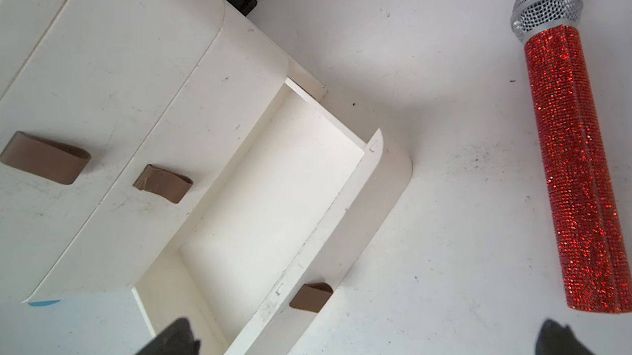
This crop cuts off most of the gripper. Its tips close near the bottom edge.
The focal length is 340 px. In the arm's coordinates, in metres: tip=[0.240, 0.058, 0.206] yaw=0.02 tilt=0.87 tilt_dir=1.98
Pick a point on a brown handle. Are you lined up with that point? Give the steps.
Brown handle: at (53, 160)
Going straight down, the gripper lands at: (463, 293)
Gap right in the image ≈ -0.207 m
Gap up in the image ≈ 0.074 m
Image right, in the arm's axes = (cos(yaw), sin(yaw)) = (cos(0.02), sin(0.02)) = (1.000, 0.020)
Image up, in the arm's axes = (-sin(yaw), cos(yaw)) = (-0.020, 1.000)
Move = gap right * image right + gap up * image up = -0.207 * (1.000, 0.020) + 0.074 * (-0.020, 1.000) = (-0.208, 0.070) m
New position = tip + move = (0.240, 0.058) + (-0.208, 0.070) = (0.032, 0.128) m
Distance to move = sqrt((-0.208)^2 + 0.070^2) = 0.219 m
Lined up (within 0.02 m)? 0.219 >= 0.02, so no
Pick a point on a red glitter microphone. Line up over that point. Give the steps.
Red glitter microphone: at (599, 288)
Going straight down, the gripper lands at: (463, 293)
Gap right in the image ≈ 0.087 m
Gap up in the image ≈ 0.008 m
Image right, in the arm's axes = (cos(yaw), sin(yaw)) = (cos(0.02), sin(0.02)) = (1.000, 0.020)
Image up, in the arm's axes = (-sin(yaw), cos(yaw)) = (-0.020, 1.000)
Move = gap right * image right + gap up * image up = 0.087 * (1.000, 0.020) + 0.008 * (-0.020, 1.000) = (0.087, 0.010) m
New position = tip + move = (0.240, 0.058) + (0.087, 0.010) = (0.327, 0.068) m
Distance to move = sqrt(0.087^2 + 0.010^2) = 0.088 m
Lined up already (within 0.02 m)? 0.088 >= 0.02, so no
